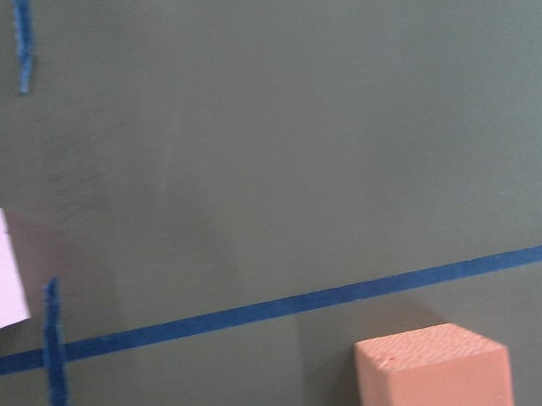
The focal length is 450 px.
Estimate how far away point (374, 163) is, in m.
0.272
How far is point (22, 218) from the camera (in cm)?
24.3
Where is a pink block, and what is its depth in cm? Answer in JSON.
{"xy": [440, 374], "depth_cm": 21.3}
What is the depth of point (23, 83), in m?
0.249
